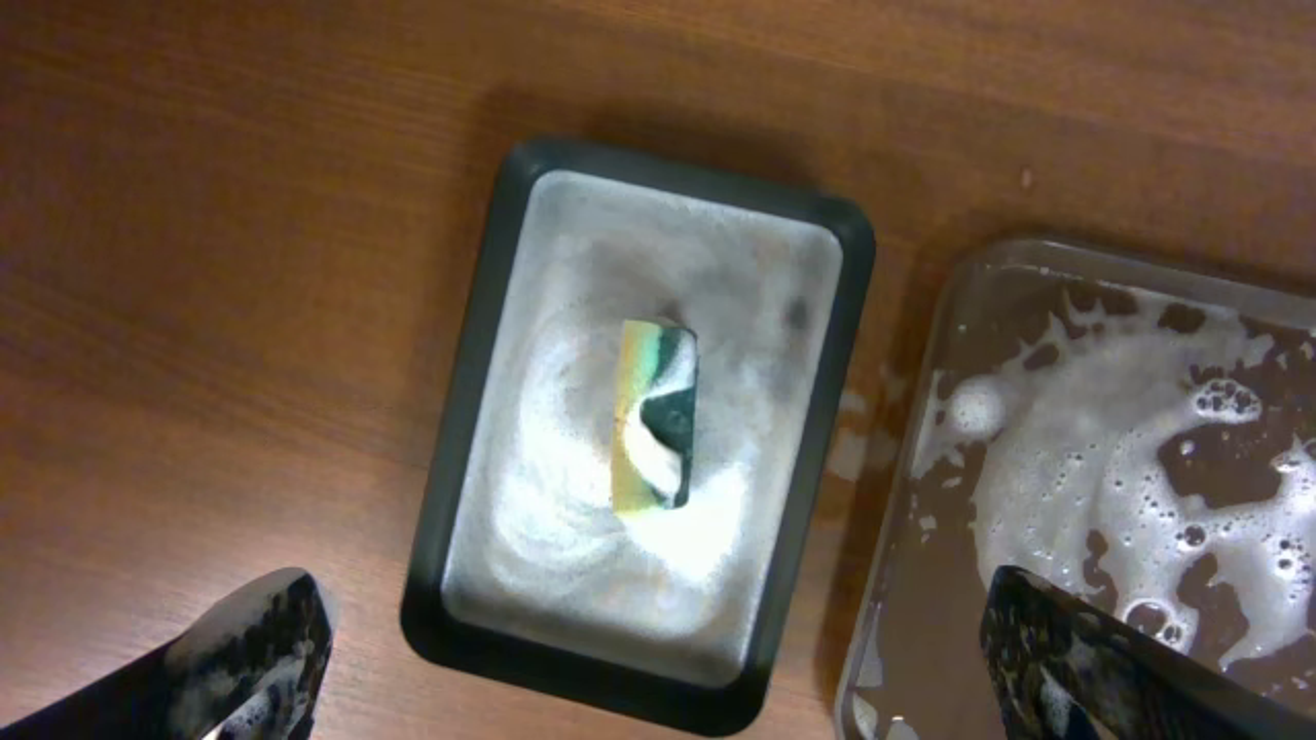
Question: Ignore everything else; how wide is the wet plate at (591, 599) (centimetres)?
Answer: 19.3 centimetres

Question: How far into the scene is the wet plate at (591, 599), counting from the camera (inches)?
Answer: 14.3 inches

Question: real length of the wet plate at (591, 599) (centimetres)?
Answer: 27.8 centimetres

